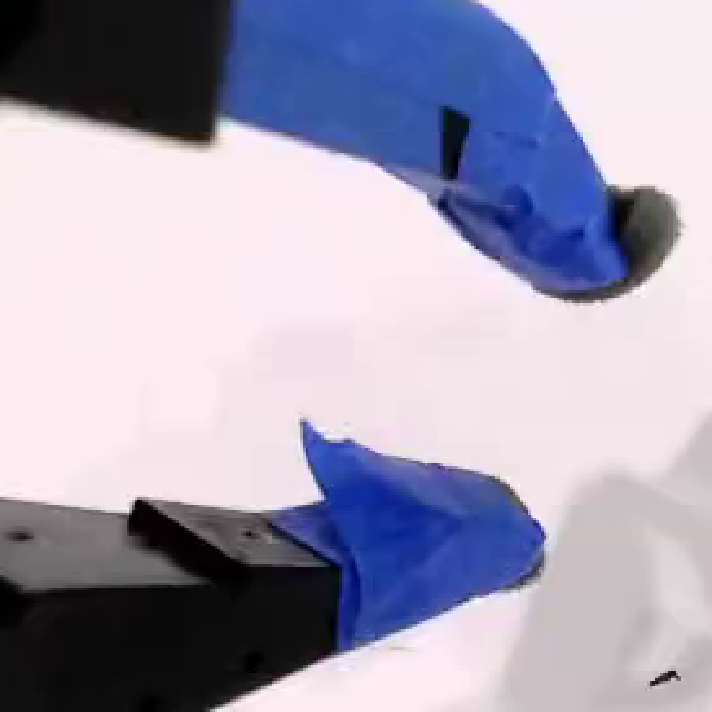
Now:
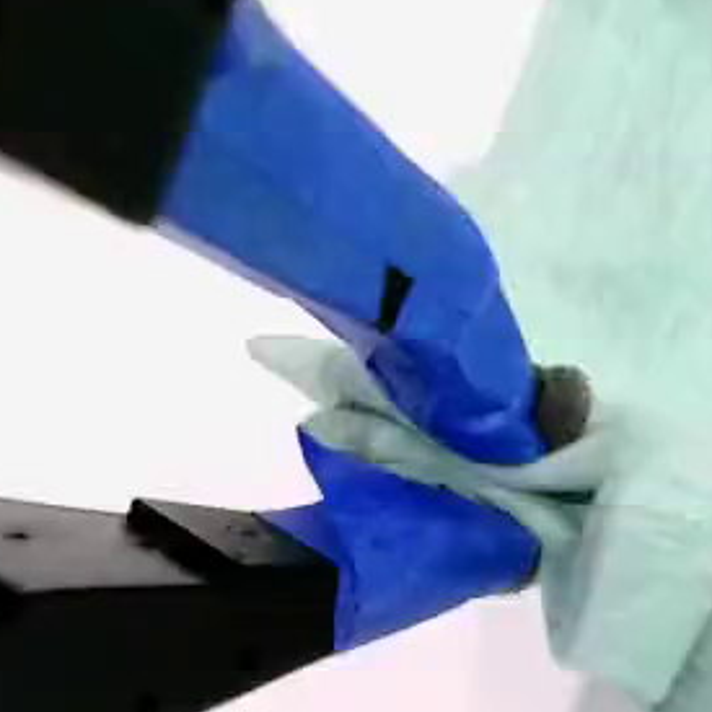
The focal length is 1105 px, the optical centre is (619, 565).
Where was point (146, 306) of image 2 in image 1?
out of view
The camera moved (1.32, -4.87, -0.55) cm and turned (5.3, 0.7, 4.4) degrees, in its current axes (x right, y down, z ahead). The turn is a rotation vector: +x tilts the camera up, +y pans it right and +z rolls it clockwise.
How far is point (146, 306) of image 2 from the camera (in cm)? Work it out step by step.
Match in image 1: out of view, so can't triangulate
Depth ≈ 23.6 cm
